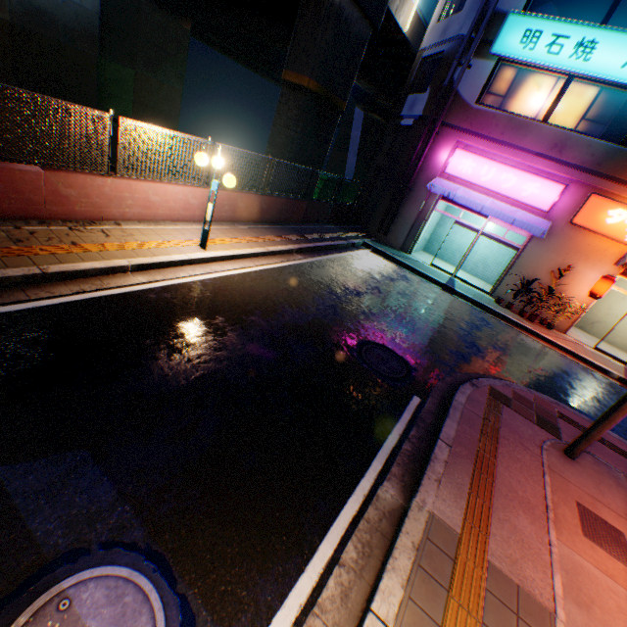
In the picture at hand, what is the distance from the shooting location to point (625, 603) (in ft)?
12.0

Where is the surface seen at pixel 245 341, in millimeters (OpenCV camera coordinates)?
(-1236, 507, 5691)

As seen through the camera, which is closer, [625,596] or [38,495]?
[38,495]

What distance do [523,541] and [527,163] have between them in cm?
1380

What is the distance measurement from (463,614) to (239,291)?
6223 mm

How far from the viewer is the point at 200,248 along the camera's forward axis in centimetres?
791

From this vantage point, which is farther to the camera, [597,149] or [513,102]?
[513,102]

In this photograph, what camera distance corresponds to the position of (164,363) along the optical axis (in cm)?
457

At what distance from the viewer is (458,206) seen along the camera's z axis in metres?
14.6

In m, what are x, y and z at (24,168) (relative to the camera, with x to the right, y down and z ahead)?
(-5.24, -2.63, 5.68)

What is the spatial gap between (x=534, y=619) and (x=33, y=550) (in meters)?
4.65

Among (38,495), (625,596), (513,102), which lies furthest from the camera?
(513,102)

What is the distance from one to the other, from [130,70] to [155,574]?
75.0 feet

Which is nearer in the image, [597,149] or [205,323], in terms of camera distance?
[205,323]

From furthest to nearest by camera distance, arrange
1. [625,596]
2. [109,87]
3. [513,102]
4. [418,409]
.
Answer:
[109,87]
[513,102]
[418,409]
[625,596]

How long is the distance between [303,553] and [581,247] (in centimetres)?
1517

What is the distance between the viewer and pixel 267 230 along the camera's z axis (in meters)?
11.2

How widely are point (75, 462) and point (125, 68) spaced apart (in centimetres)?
2160

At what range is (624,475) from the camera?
5.93 metres

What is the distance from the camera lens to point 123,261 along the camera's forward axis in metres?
6.14

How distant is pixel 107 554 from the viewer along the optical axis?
262 centimetres

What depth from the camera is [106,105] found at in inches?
672

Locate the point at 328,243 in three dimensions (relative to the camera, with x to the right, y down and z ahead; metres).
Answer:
(0.61, -2.83, 12.65)
